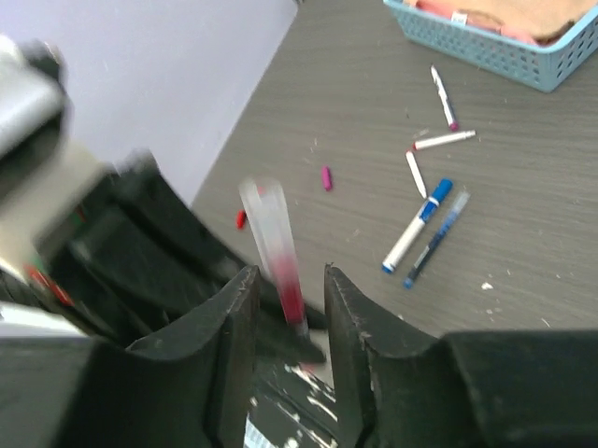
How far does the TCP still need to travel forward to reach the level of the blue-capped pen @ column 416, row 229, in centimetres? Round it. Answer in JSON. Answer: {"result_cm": 22}
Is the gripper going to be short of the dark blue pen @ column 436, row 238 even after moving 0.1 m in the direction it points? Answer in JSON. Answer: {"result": true}
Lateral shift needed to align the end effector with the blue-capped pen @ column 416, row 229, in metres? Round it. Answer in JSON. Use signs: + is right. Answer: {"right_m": 0.16}
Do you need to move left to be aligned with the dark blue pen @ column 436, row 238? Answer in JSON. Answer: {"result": false}
